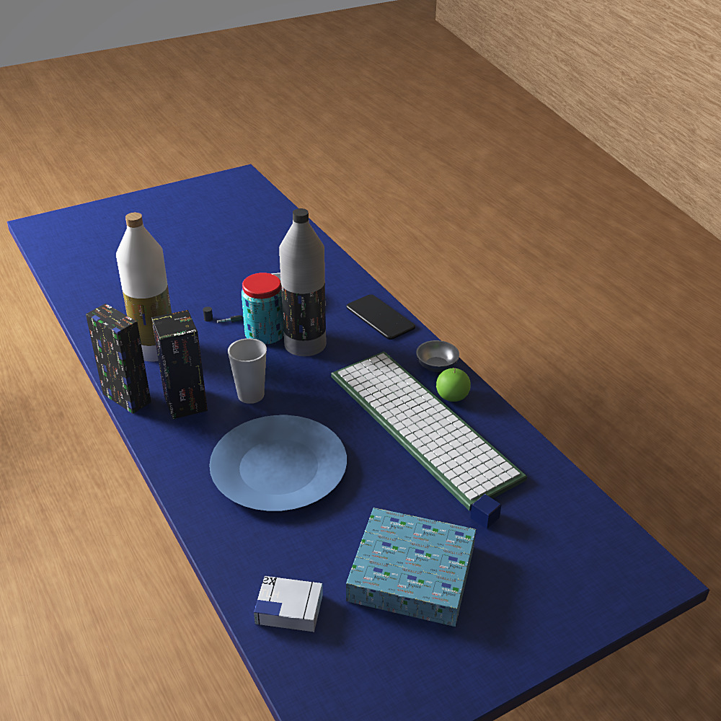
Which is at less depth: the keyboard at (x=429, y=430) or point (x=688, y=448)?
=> the keyboard at (x=429, y=430)
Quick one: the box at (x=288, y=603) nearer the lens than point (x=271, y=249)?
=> Yes
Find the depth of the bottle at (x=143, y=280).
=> About 5.7 ft from the camera.
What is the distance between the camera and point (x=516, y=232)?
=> Close to 12.8 ft.
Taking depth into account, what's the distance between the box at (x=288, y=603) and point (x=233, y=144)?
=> Somewhere around 11.7 ft.
